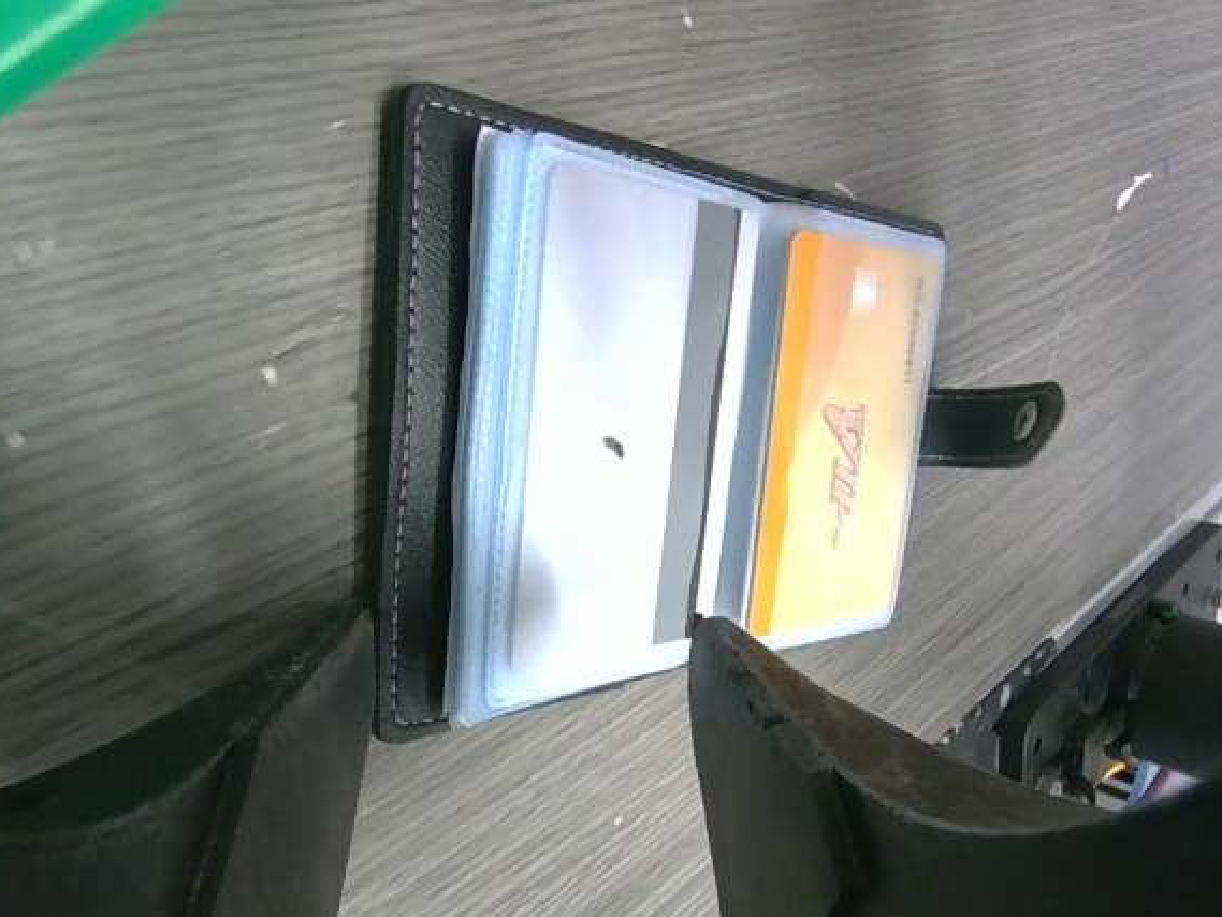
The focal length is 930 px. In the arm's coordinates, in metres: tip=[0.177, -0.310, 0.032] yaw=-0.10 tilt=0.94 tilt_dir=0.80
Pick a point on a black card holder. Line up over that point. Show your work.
Black card holder: at (988, 428)
Spot straight below the gripper: (491, 619)
Error right in the image ≈ 0.141 m
Error up in the image ≈ 0.026 m
Image right, in the arm's axes = (cos(yaw), sin(yaw)) = (cos(-0.10), sin(-0.10)) = (0.995, -0.100)
Image up, in the arm's axes = (-sin(yaw), cos(yaw)) = (0.100, 0.995)
Move = error right · image right + error up · image up = 0.141 · (0.995, -0.100) + 0.026 · (0.100, 0.995) = (0.143, 0.012) m
New position = tip + move = (0.177, -0.310) + (0.143, 0.012) = (0.320, -0.298) m
Distance to move = √(0.143² + 0.012²) = 0.144 m
Lined up to begin with (within 0.02 m)? 0.144 ≥ 0.02, so no
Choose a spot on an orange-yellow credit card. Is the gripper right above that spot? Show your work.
Orange-yellow credit card: at (862, 295)
Spot straight below the gripper: (491, 619)
Error right in the image ≈ 0.096 m
Error up in the image ≈ 0.057 m
Image right, in the arm's axes = (cos(yaw), sin(yaw)) = (cos(-0.10), sin(-0.10)) = (0.995, -0.100)
Image up, in the arm's axes = (-sin(yaw), cos(yaw)) = (0.100, 0.995)
Move = error right · image right + error up · image up = 0.096 · (0.995, -0.100) + 0.057 · (0.100, 0.995) = (0.101, 0.047) m
New position = tip + move = (0.177, -0.310) + (0.101, 0.047) = (0.278, -0.263) m
Distance to move = √(0.101² + 0.047²) = 0.111 m
Lined up (within 0.02 m)? 0.111 ≥ 0.02, so no
